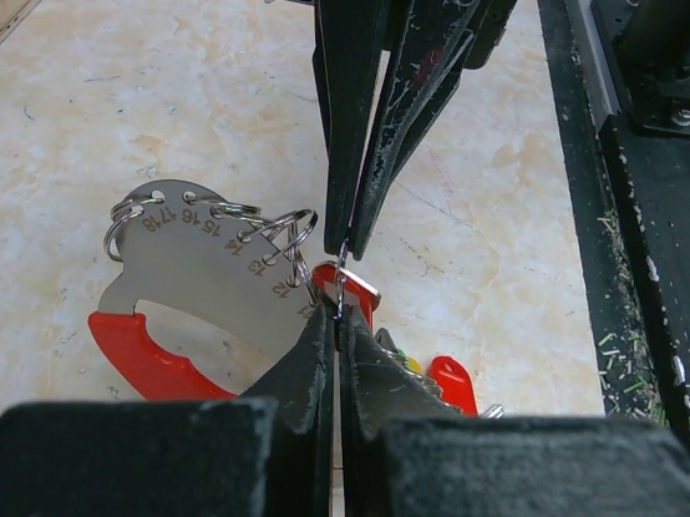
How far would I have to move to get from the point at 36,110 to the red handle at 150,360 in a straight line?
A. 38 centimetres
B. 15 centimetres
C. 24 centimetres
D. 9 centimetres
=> C. 24 centimetres
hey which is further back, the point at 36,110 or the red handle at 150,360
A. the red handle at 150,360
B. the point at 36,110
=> B. the point at 36,110
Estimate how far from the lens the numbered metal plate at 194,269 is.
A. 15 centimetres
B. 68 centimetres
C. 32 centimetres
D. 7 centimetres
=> A. 15 centimetres
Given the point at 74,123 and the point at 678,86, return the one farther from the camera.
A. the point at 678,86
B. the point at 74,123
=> A. the point at 678,86
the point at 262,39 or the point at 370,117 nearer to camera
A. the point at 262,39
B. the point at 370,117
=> B. the point at 370,117
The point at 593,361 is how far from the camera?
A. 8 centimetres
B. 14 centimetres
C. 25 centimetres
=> C. 25 centimetres
